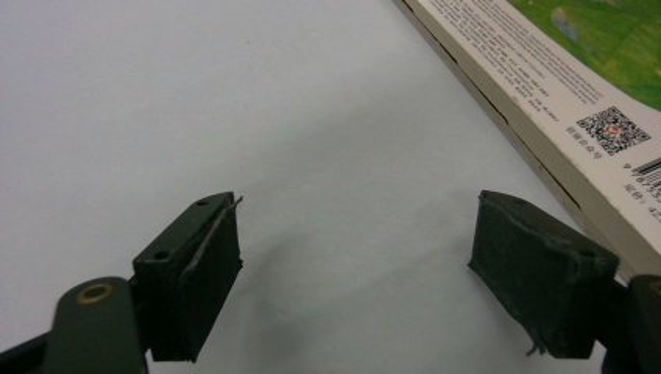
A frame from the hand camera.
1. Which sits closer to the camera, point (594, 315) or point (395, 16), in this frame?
Point (594, 315)
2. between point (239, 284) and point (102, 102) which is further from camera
Point (102, 102)
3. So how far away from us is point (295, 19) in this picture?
16.9cm
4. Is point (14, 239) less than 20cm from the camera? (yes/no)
Yes
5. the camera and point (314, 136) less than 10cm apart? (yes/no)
No
